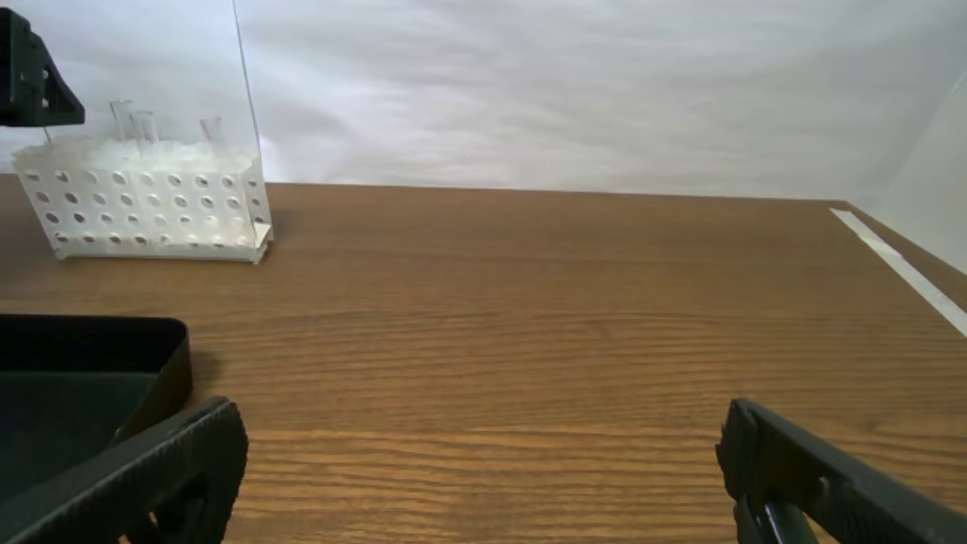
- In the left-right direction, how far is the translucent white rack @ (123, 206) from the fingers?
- Left by 322 millimetres
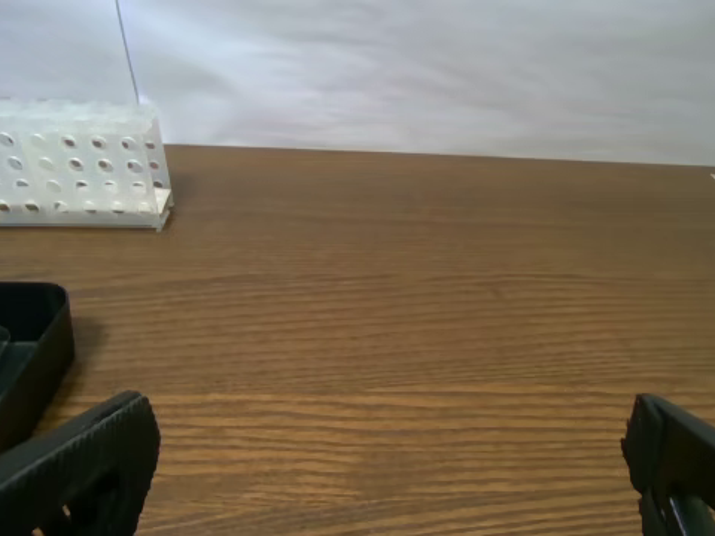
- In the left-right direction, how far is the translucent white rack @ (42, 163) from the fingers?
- Left by 298 millimetres
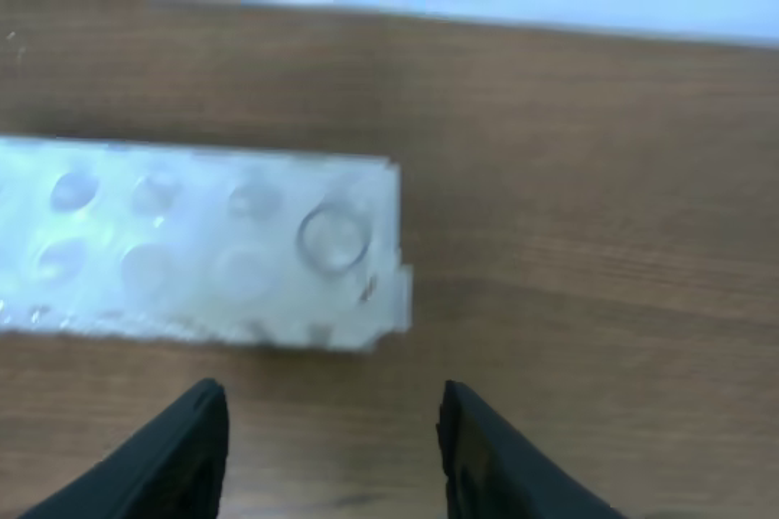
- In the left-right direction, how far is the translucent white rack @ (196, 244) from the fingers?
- Left by 46 millimetres
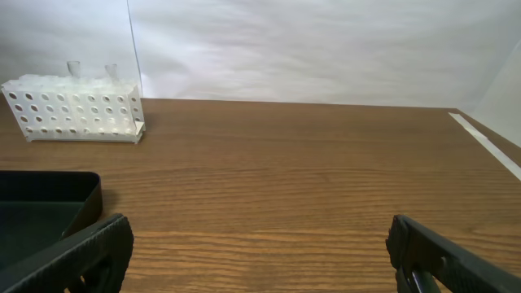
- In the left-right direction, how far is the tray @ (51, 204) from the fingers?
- Left by 263 millimetres
